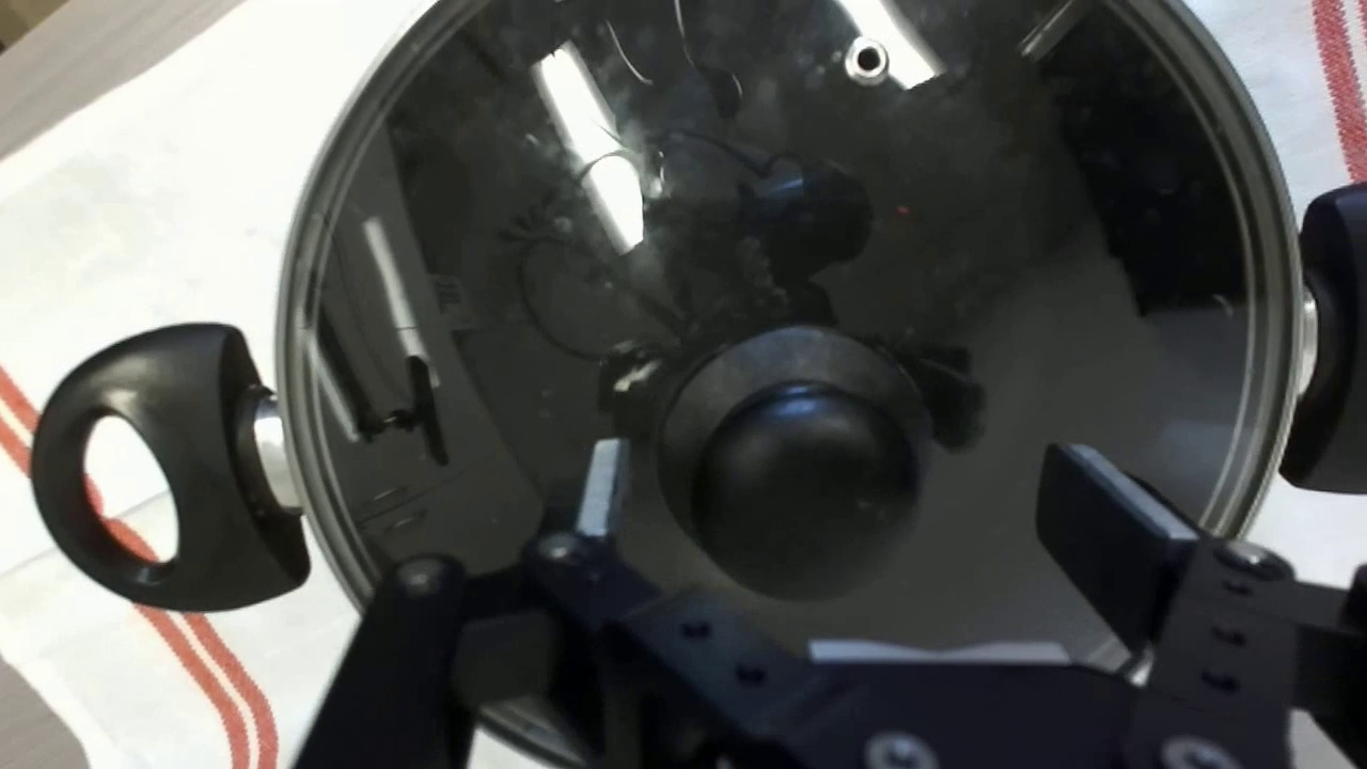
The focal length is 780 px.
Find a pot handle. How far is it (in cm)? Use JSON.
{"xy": [173, 380], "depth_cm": 20.8}
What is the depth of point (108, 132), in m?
0.287
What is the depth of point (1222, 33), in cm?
26.8
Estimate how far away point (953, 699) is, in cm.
9.0
